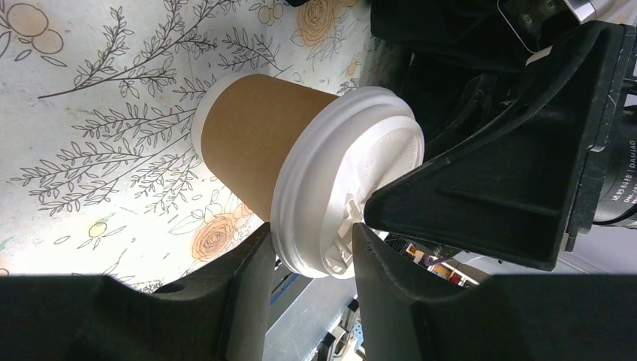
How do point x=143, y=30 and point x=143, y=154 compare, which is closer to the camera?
point x=143, y=30
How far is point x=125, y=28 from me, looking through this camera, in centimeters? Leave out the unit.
12.5
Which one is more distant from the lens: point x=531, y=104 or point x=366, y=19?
point x=366, y=19
